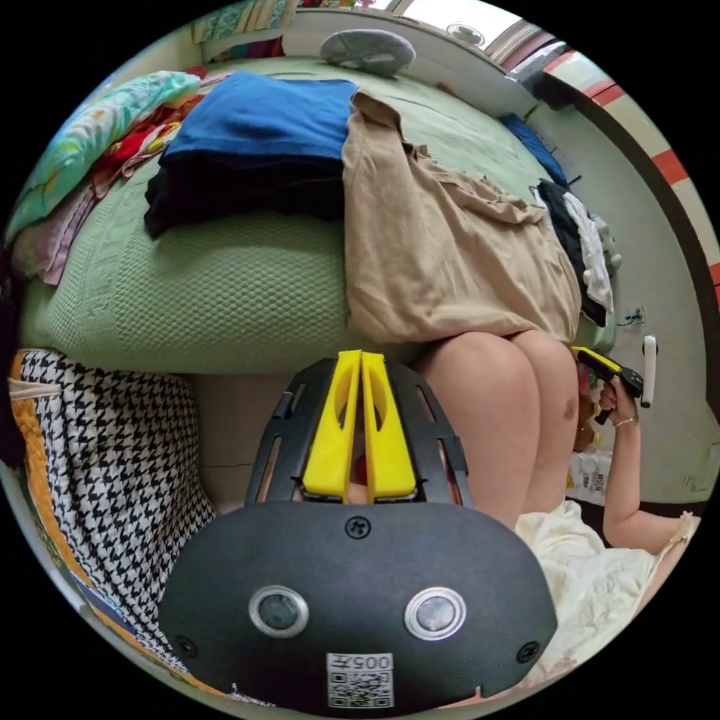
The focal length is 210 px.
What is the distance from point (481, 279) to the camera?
0.897ft

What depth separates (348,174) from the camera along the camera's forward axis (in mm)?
165

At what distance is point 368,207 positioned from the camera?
7.17 inches

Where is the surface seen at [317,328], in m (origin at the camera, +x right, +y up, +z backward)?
(-0.048, 0.036, -0.233)

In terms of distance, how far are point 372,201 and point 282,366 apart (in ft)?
0.706

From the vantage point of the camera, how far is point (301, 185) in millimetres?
166

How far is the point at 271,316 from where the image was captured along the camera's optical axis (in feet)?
0.690

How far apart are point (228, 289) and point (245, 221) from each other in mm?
86

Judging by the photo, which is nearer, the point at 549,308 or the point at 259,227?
the point at 259,227

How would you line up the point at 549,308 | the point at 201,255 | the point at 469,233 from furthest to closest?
the point at 549,308, the point at 469,233, the point at 201,255

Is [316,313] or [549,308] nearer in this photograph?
[316,313]

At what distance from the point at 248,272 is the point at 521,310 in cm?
40.5

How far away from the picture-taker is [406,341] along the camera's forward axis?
0.234 m

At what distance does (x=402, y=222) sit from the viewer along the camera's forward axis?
0.196 m

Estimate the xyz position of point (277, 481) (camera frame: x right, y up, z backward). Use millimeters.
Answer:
(-28, -40, -61)

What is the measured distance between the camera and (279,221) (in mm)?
205

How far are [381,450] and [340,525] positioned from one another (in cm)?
3.3

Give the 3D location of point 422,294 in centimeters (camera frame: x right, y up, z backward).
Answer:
(6.9, 7.2, -22.1)

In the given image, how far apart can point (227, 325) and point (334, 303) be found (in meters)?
0.119

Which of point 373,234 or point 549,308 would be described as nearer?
point 373,234

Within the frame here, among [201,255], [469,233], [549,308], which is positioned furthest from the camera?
[549,308]

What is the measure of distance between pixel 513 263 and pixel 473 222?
0.338 ft

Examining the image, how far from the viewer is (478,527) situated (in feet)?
0.141
